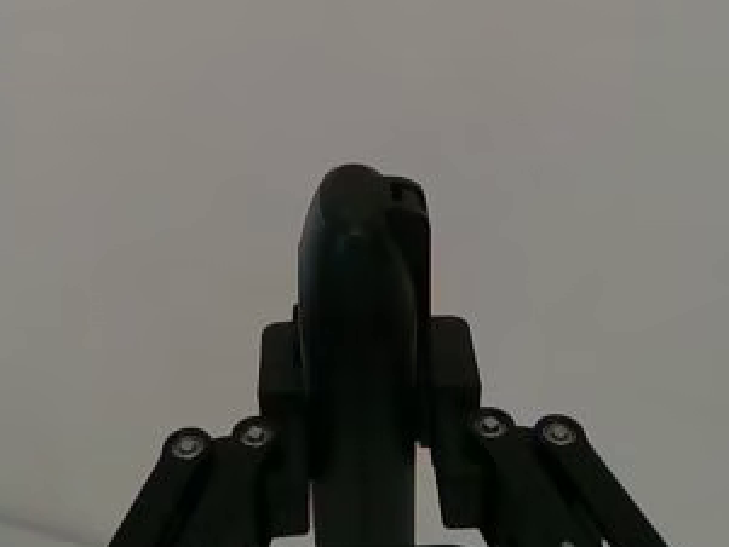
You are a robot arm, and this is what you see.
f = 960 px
Prompt: Depth-wise, which is further back, pixel (398, 8) or pixel (190, 332)?
(A) pixel (190, 332)
(B) pixel (398, 8)
Response: (A)

Prompt: What's the range from the camera to pixel (35, 473)?
(A) 1447mm
(B) 2920mm
(C) 355mm
(D) 717mm
Response: (D)

Prompt: What's the distance from my viewpoint to pixel (495, 228)?
(A) 504mm
(B) 285mm
Response: (A)

Prompt: What's the spatial distance between pixel (398, 8) and pixel (425, 369)?
(A) 602mm
(B) 363mm
Response: (B)

Prompt: i need the depth for pixel (93, 248)
(A) 110mm
(B) 196mm
(C) 351mm
(D) 627mm
Response: (D)

Prompt: Which sits in front relative to the camera, pixel (425, 369) or pixel (689, 13)?
(A) pixel (689, 13)
(B) pixel (425, 369)
Response: (B)

Prompt: Estimate the distance that separates pixel (93, 248) and pixel (495, 228).
(A) 277mm
(B) 593mm
Response: (A)

Prompt: How far do you reckon pixel (689, 13) is from pixel (190, 332)?
(A) 603mm
(B) 209mm
(C) 355mm
Response: (C)

